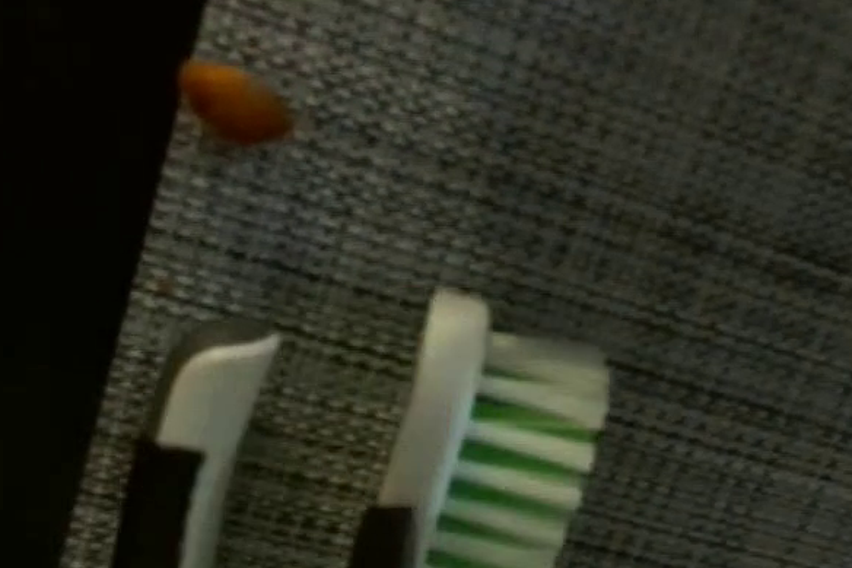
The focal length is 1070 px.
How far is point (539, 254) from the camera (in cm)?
18.3
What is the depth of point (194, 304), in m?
0.177
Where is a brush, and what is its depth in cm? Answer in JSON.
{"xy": [515, 529], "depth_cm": 17.8}
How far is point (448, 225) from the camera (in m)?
0.179
